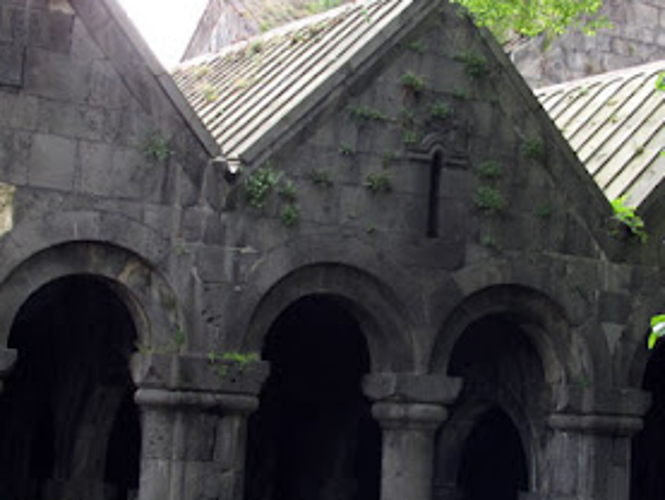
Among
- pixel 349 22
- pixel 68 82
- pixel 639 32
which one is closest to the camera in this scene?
pixel 68 82

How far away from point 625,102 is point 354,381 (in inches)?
179

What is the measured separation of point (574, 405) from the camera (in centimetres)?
1545

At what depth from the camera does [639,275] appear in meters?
15.9

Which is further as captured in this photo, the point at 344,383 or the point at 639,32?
the point at 639,32

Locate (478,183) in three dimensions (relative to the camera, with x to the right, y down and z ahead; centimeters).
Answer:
(141, -64, 1516)

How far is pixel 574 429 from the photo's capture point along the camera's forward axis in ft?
50.8

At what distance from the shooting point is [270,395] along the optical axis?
18.3 meters

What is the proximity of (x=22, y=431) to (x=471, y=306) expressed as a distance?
558cm

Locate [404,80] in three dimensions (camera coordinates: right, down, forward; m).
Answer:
(0.68, -1.59, 14.78)

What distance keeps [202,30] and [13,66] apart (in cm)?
1345

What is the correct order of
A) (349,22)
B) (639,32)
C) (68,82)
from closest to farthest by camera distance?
(68,82) < (349,22) < (639,32)

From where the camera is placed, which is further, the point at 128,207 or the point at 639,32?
the point at 639,32

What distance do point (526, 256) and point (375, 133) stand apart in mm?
1994

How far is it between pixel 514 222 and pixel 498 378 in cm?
197

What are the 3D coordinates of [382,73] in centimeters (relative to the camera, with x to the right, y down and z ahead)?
(47, -165, 1472)

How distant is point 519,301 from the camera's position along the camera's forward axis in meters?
15.4

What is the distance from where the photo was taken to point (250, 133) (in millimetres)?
14484

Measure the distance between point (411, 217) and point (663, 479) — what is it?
5645mm

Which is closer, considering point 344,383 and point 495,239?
point 495,239

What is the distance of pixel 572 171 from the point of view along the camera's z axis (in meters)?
15.6

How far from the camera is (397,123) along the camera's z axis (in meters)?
14.7

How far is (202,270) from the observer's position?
540 inches
